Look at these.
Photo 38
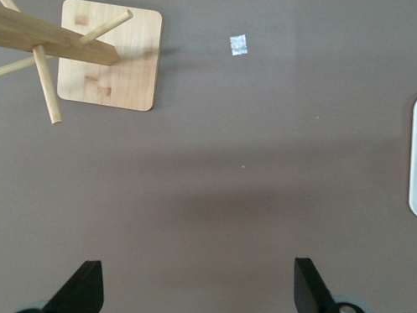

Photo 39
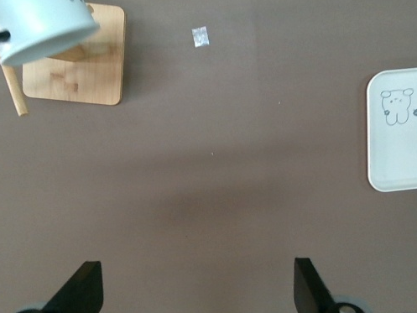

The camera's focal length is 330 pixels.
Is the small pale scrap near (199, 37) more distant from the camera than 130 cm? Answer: no
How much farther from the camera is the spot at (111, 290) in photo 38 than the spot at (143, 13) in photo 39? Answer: 9.1 cm
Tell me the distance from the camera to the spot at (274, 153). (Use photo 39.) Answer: 57.8 cm
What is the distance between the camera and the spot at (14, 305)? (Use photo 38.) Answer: 63.8 cm
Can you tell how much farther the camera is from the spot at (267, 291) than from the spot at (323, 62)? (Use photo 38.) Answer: 8.8 cm
